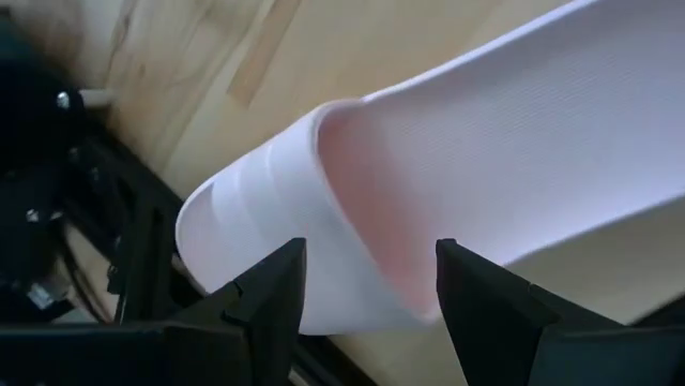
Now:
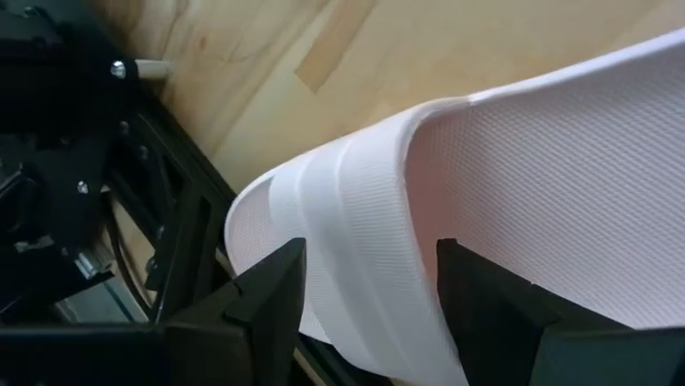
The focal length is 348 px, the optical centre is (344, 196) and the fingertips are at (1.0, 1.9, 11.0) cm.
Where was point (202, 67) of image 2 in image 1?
[144, 92]
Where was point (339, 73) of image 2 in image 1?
[264, 89]
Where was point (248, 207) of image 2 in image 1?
[195, 212]
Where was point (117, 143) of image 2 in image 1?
[68, 169]
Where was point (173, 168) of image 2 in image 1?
[126, 185]
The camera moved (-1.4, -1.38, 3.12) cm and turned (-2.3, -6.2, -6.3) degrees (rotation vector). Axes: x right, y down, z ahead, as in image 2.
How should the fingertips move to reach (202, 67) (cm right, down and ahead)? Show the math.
Match in image 1: (144, 92)
Lens distortion: small
Corrected for the turn = (144, 92) rotated by (2.3, 6.2, 6.3) degrees = (202, 64)
Parallax in y = 64 − 67 = -3 px, too small to triangulate
Depth ≈ 20.1 cm
Right of the camera = (x − centre x) × depth ÷ focal length = (202 − 344) × 20.1 ÷ 348 = -8.2 cm
Down from the camera = (y − centre y) × depth ÷ focal length = (67 − 196) × 20.1 ÷ 348 = -7.5 cm
Offset = (right, down, depth) − fingertips = (-8.2, -7.5, 20.1) − (1.0, 1.9, 11.0) = (-9.2, -9.4, 9.1) cm
Between the fingers? no
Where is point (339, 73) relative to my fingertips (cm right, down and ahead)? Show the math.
Match in image 1: (264, 89)
Lens distortion: small
Corrected for the turn = (264, 89) rotated by (2.3, 6.2, 6.3) degrees = (315, 69)
Parallax in x = 315 − 339 = -24 px
Pixels from centre = 315 − 344 = -29 px
Depth = (focal length × move right − pixels from centre × move ahead) ÷ parallax = (348 × (-1.4) − (-29) × 3.12) ÷ (-24) = (-487.2 − (-90.48)) ÷ (-24) = -396.72 ÷ (-24) = 16.5 cm
Right of the camera = (x − centre x) × depth ÷ focal length = (339 − 344) × 16.5 ÷ 348 = -0.2 cm
Down from the camera = (y − centre y) × depth ÷ focal length = (73 − 196) × 16.5 ÷ 348 = -5.8 cm
Offset = (right, down, depth) − fingertips = (-0.2, -5.8, 16.5) − (1.0, 1.9, 11.0) = (-1.2, -7.7, 5.5) cm
Between the fingers? no
